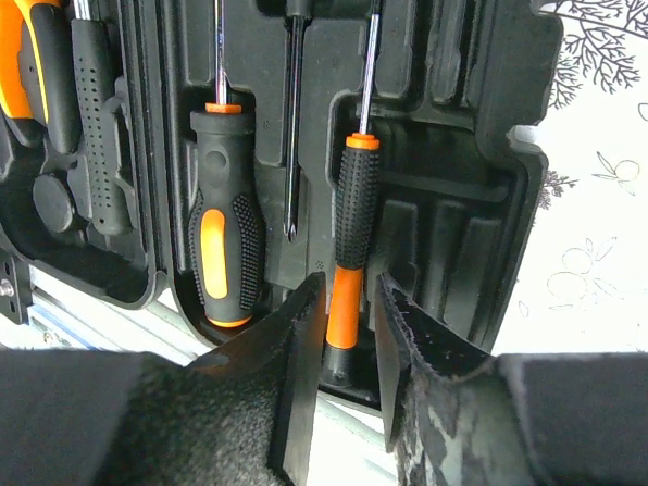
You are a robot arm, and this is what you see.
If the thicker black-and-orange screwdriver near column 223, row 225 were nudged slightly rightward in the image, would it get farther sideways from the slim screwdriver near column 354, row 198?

no

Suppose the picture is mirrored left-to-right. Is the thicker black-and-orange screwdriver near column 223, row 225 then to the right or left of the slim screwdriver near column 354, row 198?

right

